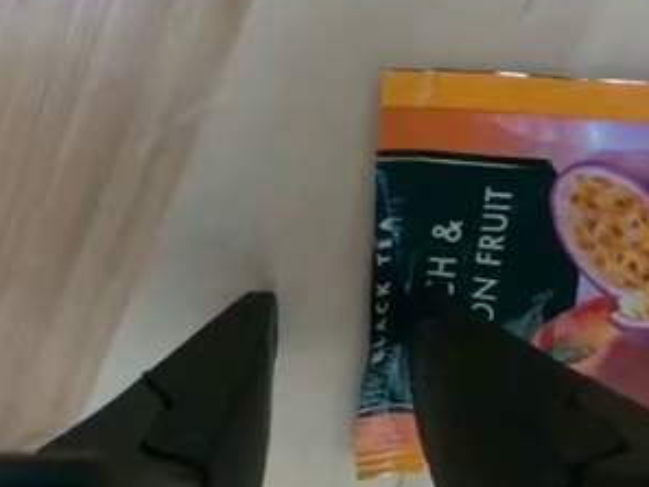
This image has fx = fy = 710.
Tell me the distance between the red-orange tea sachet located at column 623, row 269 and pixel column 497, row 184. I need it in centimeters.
About 2.1 centimeters.
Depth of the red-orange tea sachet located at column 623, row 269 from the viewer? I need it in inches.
About 3.8 inches.
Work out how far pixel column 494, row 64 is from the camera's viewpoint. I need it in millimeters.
About 92 millimeters.
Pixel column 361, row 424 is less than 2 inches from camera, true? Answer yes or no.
No.
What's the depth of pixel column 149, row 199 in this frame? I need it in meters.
About 0.097 meters.
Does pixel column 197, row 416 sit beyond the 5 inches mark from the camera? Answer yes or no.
No.
